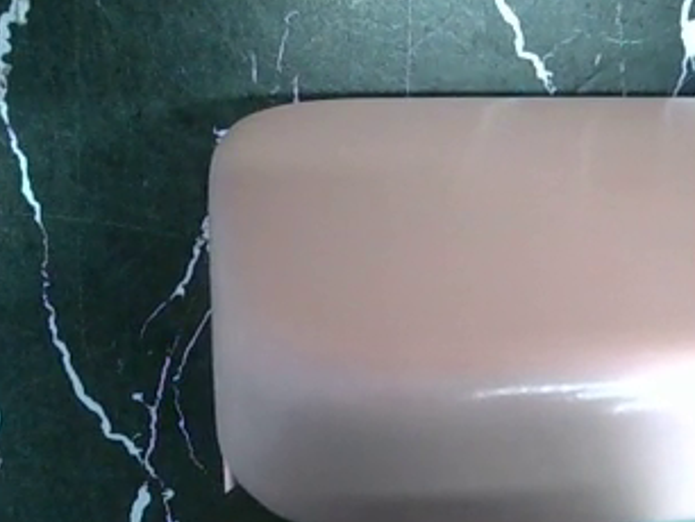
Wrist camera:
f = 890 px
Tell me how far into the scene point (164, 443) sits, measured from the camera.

From the lens, point (164, 443) is about 0.15 m away.

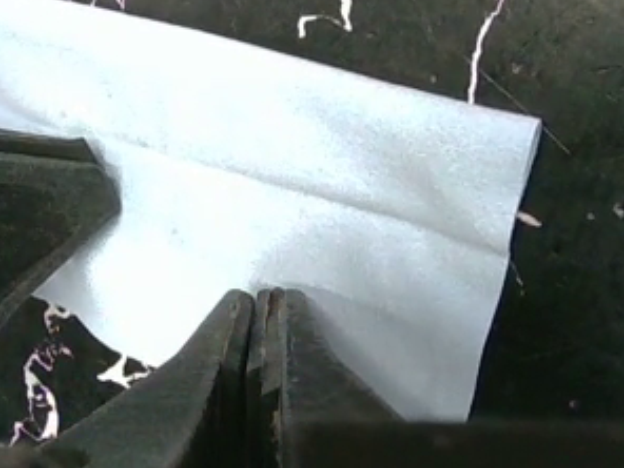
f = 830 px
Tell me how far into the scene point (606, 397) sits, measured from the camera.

From the lens, point (606, 397) is about 0.13 m away.

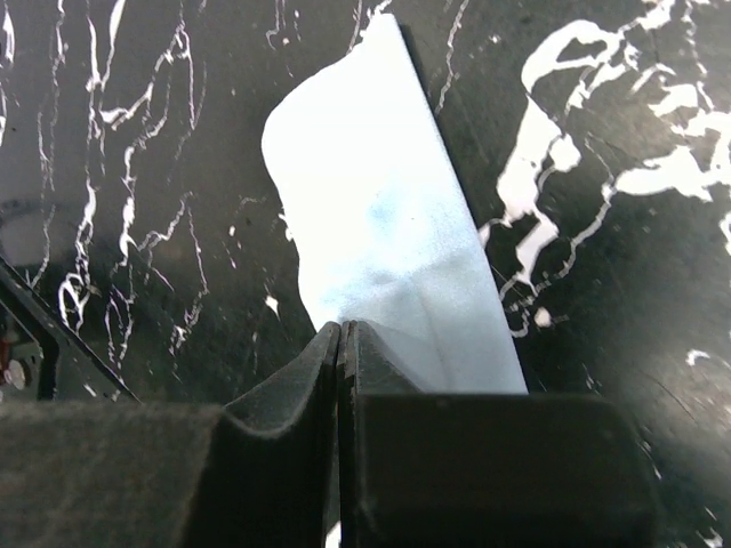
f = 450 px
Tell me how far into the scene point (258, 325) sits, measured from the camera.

From the lens, point (258, 325) is about 0.18 m away.

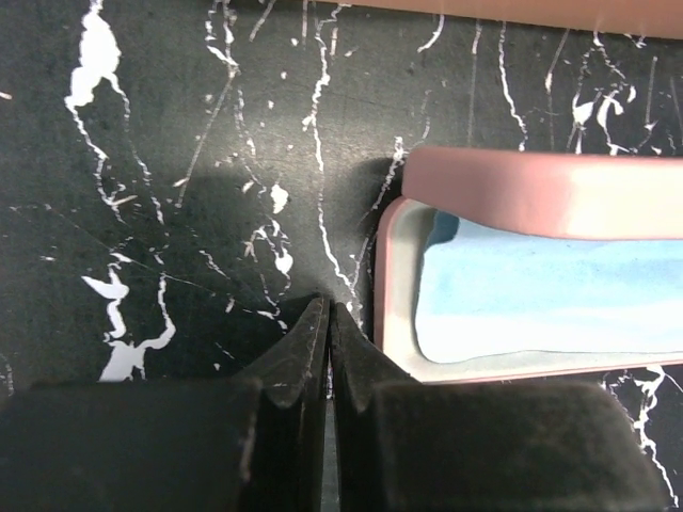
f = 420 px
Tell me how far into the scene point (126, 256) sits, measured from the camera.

From the lens, point (126, 256) is about 0.13 m away.

